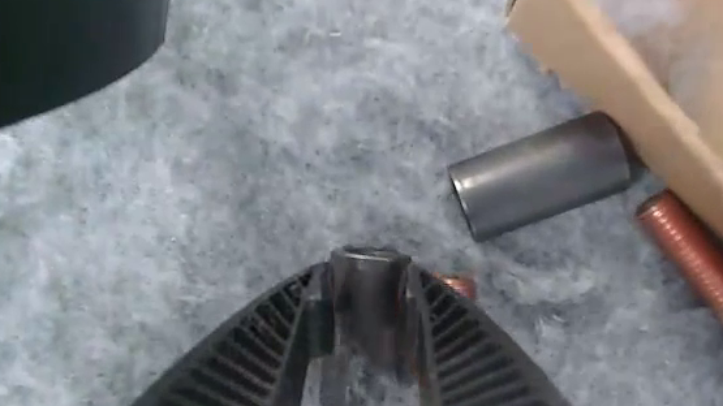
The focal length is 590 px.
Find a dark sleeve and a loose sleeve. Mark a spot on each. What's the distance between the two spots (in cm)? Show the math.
Dark sleeve: pixel (370, 298), depth: about 12.1 cm
Loose sleeve: pixel (545, 176), depth: about 12.5 cm
Difference across the image: about 4.5 cm
Depth difference = 12.5 - 12.1 = 0.4 cm
Straight-line distance = sqrt(difference across the image^2 + depth difference^2) = sqrt(4.5^2 + 0.4^2) = 4.5 cm
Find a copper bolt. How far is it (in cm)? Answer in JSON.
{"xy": [722, 296], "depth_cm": 12.5}
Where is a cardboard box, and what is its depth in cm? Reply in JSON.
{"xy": [572, 25], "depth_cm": 10.5}
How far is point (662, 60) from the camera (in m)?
0.134
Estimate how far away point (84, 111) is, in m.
0.154
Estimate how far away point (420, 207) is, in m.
0.143
